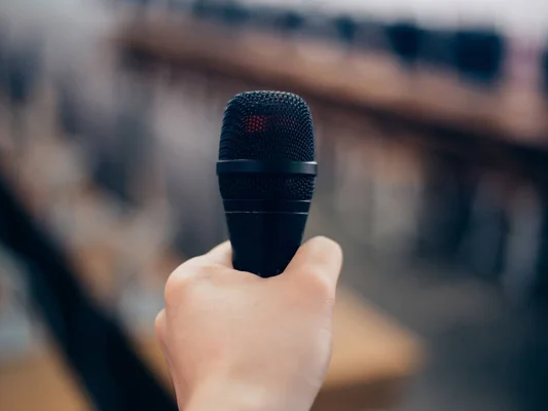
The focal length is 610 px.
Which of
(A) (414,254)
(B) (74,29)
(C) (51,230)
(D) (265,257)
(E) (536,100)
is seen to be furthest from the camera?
(A) (414,254)

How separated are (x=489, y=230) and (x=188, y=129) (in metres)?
1.57

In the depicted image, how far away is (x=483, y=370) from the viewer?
2.17m

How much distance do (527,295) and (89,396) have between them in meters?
2.38

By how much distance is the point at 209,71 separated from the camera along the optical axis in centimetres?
285

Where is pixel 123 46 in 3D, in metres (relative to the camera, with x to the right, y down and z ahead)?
(-0.68, -0.72, 2.73)

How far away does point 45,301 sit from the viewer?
88cm

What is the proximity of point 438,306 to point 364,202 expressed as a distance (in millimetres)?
952

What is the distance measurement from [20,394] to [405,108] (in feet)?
5.13

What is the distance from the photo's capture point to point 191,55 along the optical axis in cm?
291

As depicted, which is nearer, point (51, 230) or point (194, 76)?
point (51, 230)

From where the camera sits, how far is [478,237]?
3.10 m

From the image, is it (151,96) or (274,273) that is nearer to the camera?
(274,273)

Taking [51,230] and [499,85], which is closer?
[51,230]

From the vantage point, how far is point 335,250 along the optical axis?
0.40 metres

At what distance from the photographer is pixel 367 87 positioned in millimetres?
2404

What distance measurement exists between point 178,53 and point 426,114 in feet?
4.29

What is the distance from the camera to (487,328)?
8.11ft

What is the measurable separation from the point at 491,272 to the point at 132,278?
1946 millimetres

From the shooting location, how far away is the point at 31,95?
8.36ft

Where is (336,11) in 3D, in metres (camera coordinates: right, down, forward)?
(0.31, -0.97, 3.03)

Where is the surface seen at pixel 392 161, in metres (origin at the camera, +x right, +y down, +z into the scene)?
(0.59, -0.22, 3.02)

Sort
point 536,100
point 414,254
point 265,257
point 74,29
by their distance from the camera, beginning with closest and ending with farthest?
point 265,257, point 536,100, point 74,29, point 414,254
